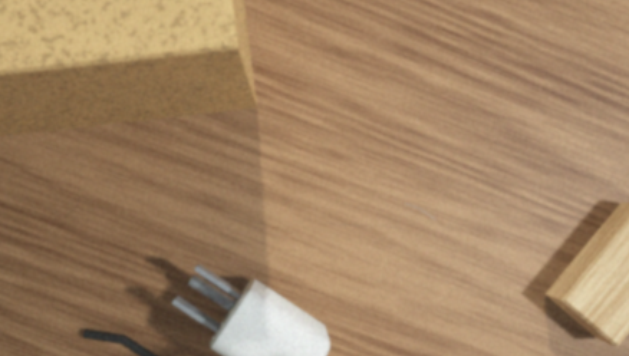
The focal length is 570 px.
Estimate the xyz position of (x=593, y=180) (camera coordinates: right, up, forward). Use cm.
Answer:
(10.4, -0.1, 21.2)

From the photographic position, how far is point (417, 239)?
8.17 inches

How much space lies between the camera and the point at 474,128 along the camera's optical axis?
8.28 inches

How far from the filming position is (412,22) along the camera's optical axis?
211mm

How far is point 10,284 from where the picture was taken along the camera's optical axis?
20.0 cm

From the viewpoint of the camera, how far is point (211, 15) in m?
0.127

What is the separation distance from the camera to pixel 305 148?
20.7cm

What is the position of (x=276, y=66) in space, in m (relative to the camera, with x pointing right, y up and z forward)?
(-0.014, 0.040, 0.208)

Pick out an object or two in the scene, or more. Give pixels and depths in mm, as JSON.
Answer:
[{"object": "block", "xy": [621, 272], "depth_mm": 196}, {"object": "plug", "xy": [262, 332], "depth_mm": 170}]

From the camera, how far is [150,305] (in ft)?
0.663

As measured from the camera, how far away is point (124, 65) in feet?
0.424
